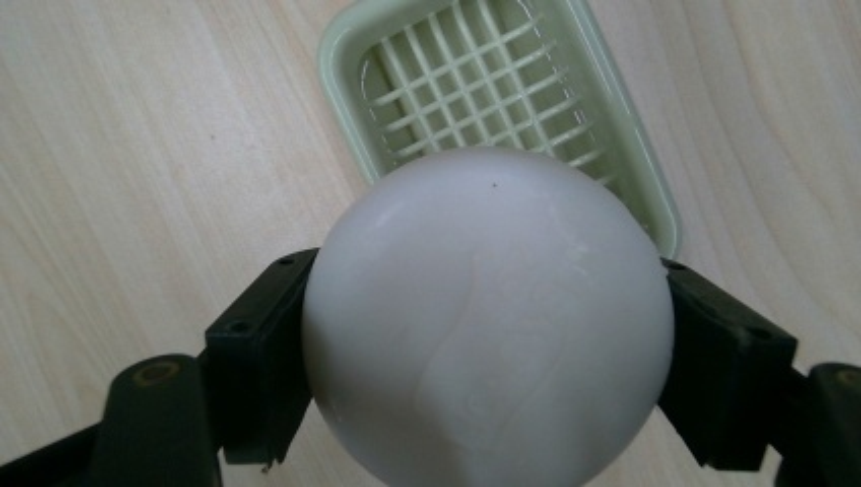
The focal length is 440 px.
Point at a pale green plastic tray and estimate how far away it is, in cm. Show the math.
Location: (453, 74)
Endpoints: (318, 51), (643, 133)
Span in pixels = √((643 - 318)² + (133 - 51)²) = 335 px
Physical span ≈ 10.7 cm
Depth = focal length · physical span / span in pixels = 440 · 10.7 / 335 = 14.1 cm
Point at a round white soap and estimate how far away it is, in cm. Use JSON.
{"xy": [488, 323], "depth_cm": 6.8}
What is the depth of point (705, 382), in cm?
7.2
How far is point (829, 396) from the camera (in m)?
0.058
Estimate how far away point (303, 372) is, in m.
0.081
